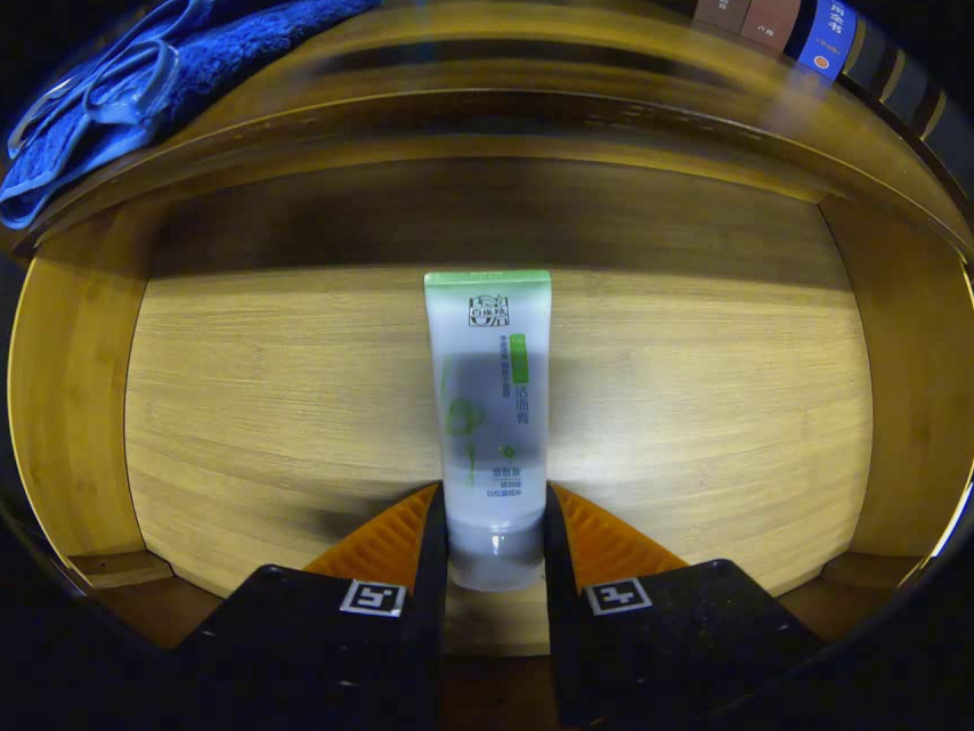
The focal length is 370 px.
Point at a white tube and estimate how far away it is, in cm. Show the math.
Position in the image: (489, 404)
Endpoints: (439, 432), (548, 432)
Apparent span = 548 - 439 = 109 px
Real span ≈ 3.7 cm
Distance from the camera = focal length × real span / apparent span = 370 × 3.7 / 109 = 12.6 cm
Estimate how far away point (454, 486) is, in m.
0.122
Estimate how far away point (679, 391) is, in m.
0.163
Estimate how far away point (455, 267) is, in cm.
17.6
